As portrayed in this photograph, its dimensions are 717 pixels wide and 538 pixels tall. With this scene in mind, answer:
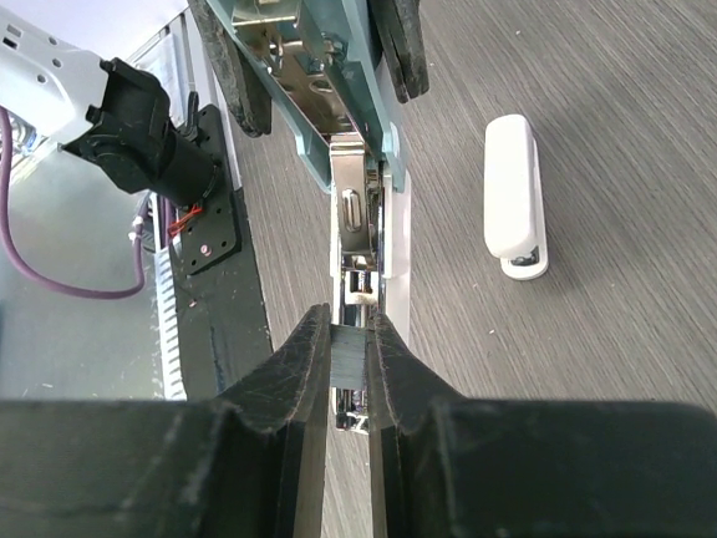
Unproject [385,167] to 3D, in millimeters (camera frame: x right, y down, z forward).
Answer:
(8, -32, 152)

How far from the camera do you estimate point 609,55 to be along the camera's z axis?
1.109ft

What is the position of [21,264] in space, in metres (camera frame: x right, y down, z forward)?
(-0.262, -0.003, 0.375)

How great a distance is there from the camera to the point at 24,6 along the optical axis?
606mm

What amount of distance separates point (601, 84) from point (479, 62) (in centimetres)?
9.9

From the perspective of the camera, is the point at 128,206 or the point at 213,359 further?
the point at 128,206

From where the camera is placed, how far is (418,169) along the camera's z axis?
1.276 feet

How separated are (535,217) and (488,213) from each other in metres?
0.027

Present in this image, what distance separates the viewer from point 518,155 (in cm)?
30.0

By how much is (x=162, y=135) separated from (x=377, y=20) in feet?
1.205

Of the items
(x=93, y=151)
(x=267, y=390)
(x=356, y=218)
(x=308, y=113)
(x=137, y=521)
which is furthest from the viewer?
(x=93, y=151)

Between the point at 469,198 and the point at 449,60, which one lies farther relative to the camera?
the point at 449,60

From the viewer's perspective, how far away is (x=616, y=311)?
0.288 meters

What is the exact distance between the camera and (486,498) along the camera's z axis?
0.030m

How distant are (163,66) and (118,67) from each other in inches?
11.08

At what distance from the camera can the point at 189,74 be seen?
0.605 metres

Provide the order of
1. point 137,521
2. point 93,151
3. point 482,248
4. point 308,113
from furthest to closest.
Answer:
point 93,151
point 482,248
point 308,113
point 137,521

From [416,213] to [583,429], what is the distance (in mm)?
350

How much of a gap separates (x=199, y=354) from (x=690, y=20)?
0.455 metres

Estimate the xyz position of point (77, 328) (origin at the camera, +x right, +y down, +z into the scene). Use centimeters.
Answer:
(-32.1, 6.7, 55.3)

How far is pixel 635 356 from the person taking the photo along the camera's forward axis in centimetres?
27.6

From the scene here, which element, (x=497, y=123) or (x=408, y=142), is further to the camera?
(x=408, y=142)

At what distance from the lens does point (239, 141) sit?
51.5cm
